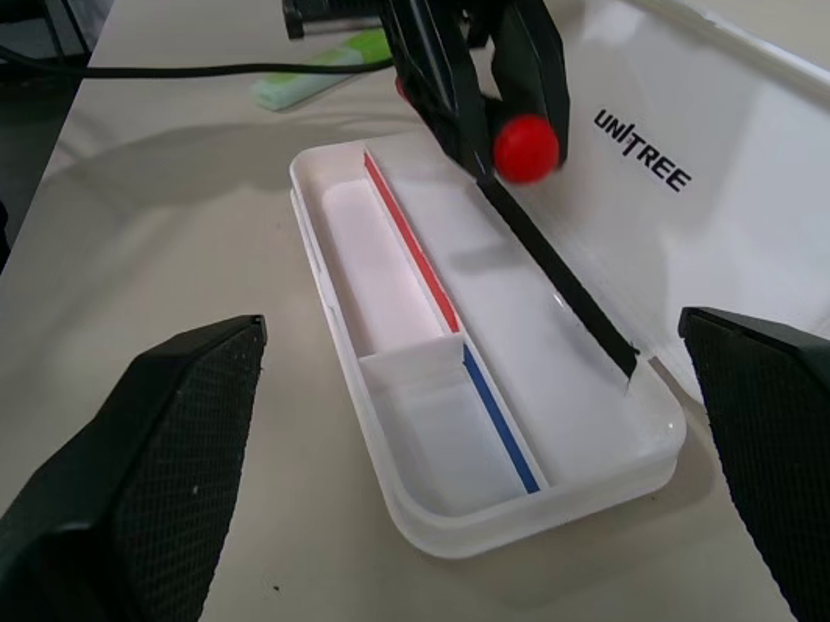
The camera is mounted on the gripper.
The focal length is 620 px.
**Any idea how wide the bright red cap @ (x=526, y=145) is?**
1.9 cm

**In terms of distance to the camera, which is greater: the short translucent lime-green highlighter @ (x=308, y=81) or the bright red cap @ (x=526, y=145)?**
the short translucent lime-green highlighter

